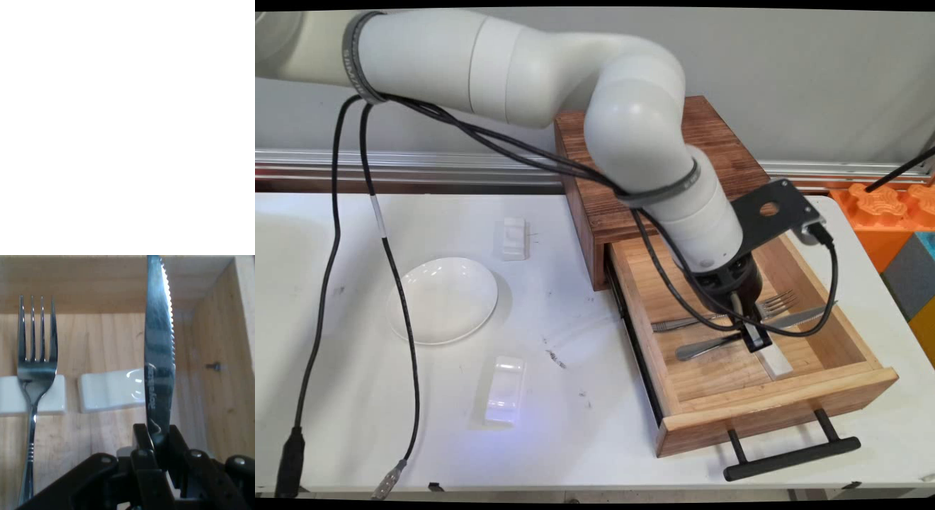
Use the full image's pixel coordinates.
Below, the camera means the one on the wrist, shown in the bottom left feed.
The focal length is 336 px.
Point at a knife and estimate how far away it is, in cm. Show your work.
Position in the image: (159, 355)
Endpoints: (144, 351), (174, 351)
Size in the image = 174 - 144 = 30 px
True size ~ 1.5 cm
Depth = focal length * true size / size in the image = 336 * 1.5 / 30 = 16.8 cm
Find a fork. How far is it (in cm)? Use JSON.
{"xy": [36, 366], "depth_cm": 27.5}
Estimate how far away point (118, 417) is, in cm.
29.5
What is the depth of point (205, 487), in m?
0.11
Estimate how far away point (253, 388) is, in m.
0.22
